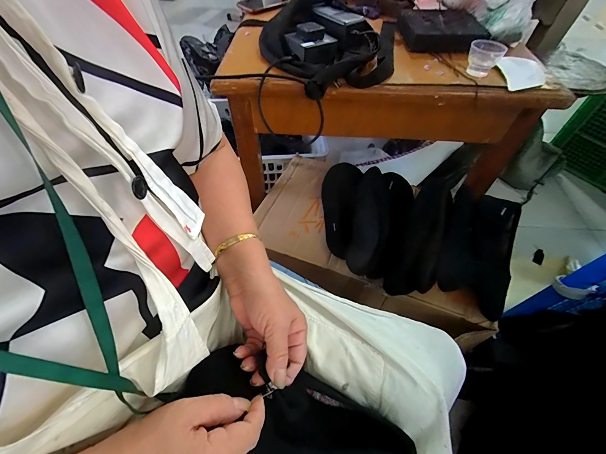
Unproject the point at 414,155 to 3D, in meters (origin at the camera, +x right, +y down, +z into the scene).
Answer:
(0.410, -0.262, 1.029)

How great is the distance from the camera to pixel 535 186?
41.97 inches

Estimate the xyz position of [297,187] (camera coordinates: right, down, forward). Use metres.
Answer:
(-0.014, -0.105, 0.742)

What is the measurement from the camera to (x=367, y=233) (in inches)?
21.01

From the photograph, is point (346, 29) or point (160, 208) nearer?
point (160, 208)

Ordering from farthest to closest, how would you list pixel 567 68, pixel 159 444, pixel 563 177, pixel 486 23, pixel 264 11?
pixel 563 177, pixel 567 68, pixel 264 11, pixel 486 23, pixel 159 444

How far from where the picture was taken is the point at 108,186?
18.4 cm

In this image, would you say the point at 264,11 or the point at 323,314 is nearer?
the point at 323,314

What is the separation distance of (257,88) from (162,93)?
12.86 inches

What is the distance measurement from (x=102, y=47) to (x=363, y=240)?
1.502ft

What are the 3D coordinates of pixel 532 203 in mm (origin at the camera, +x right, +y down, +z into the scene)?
(888, -92, 1089)

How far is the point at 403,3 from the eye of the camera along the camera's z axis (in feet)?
2.02

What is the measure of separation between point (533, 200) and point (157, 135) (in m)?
1.35

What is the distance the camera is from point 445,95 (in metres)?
0.47

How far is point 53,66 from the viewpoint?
14.3cm

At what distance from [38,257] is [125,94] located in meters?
0.11

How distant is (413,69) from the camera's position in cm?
53.8

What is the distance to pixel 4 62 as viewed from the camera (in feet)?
0.42

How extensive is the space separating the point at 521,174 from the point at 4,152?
1.35 m

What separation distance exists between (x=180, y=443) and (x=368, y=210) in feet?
1.52

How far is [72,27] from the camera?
158mm

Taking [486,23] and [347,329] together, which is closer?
[347,329]

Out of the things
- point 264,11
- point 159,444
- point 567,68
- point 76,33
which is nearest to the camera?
point 76,33
